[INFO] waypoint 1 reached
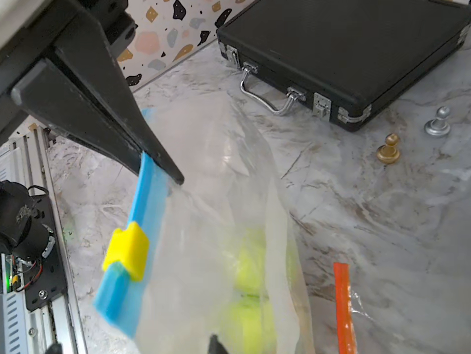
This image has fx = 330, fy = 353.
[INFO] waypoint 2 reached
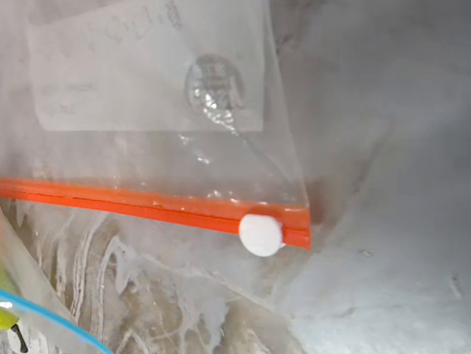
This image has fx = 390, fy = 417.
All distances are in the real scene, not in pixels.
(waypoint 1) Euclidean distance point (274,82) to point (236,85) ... 7.7 centimeters
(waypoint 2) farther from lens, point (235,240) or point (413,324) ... Point (235,240)
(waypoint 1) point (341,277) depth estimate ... 42.3 centimeters
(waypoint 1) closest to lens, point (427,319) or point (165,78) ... Point (427,319)
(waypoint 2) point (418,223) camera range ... 14.0 centimeters
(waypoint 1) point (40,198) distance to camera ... 55.9 centimeters
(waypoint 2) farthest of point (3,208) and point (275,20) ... Point (3,208)
